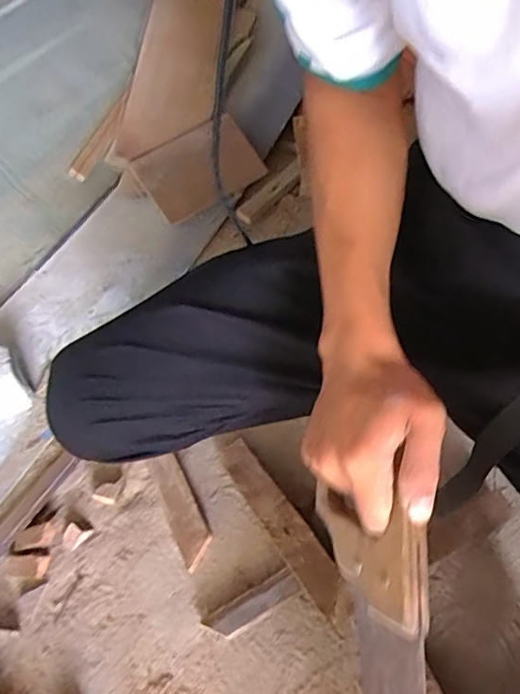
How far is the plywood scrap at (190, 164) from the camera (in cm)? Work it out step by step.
Edge pixels: (143, 193), (247, 139)
Actual size: about 21.1 cm
Size in pixels = sqrt((247 - 143)^2 + (193 - 139)^2) = 117 px
Focal length: about 530 px
Distance from the camera = focal length * actual size / size in pixels = 530 * 21.1 / 117 = 95.6 cm
